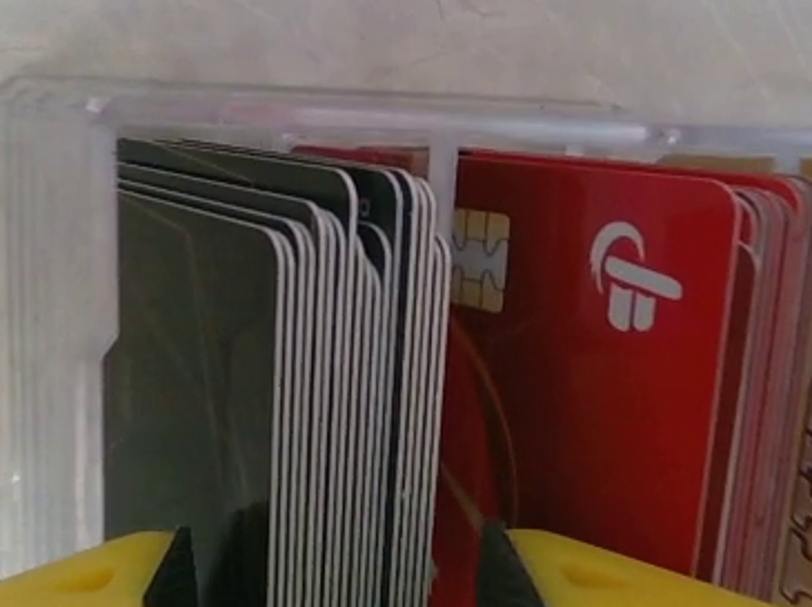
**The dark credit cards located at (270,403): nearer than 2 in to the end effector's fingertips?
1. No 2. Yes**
2.

